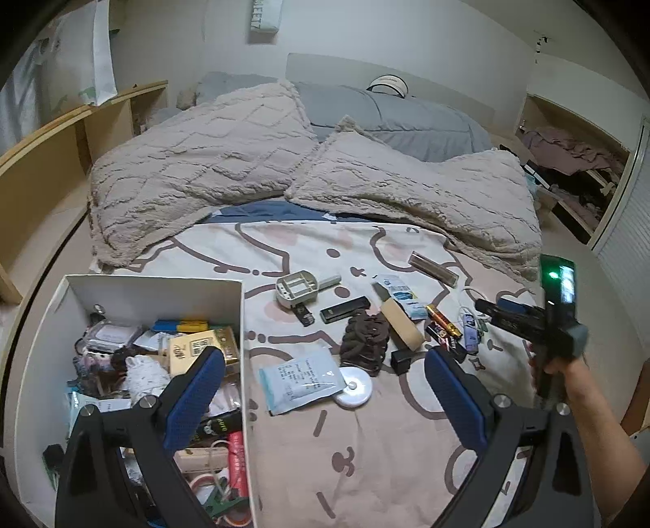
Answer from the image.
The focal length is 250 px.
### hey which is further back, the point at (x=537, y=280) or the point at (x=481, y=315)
the point at (x=537, y=280)

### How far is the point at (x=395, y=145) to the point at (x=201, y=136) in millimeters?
around 624 millimetres

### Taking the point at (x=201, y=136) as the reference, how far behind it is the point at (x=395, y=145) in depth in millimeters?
around 270 millimetres

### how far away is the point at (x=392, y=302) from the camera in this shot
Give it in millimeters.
around 355 millimetres

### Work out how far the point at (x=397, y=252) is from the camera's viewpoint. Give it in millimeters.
around 471 millimetres

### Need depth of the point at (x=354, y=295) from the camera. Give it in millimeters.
around 396 millimetres

